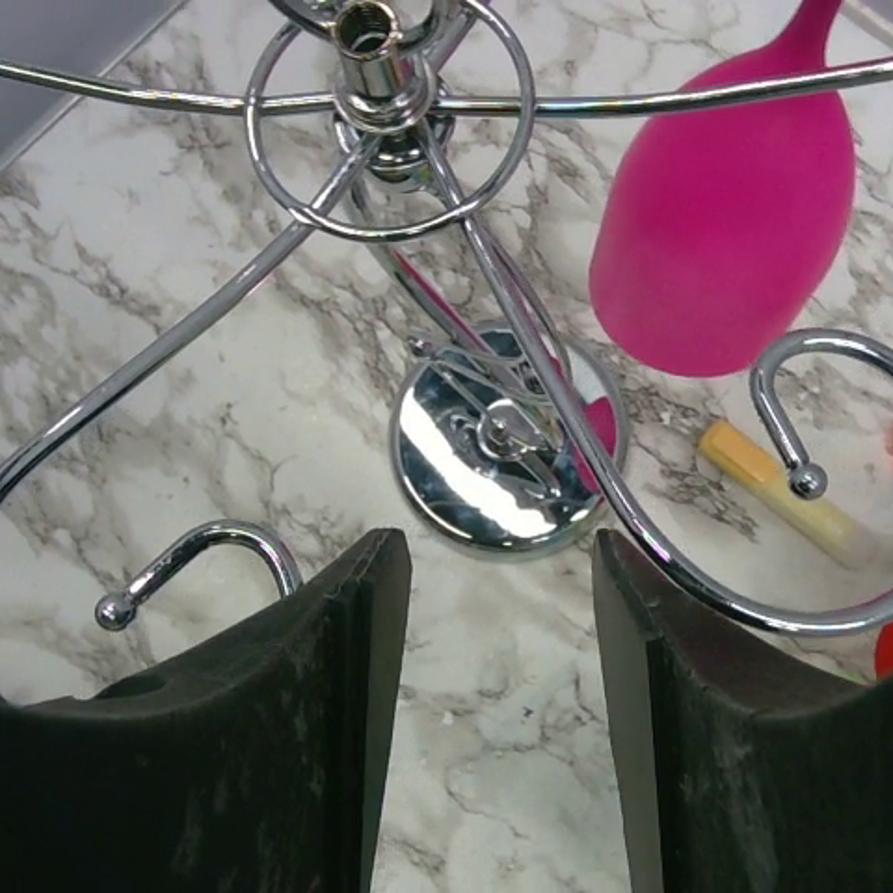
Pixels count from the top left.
how far the yellow marker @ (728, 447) from gripper fingers
[1] 150 millimetres
[2] 72 millimetres
[3] 312 millimetres
Answer: 3
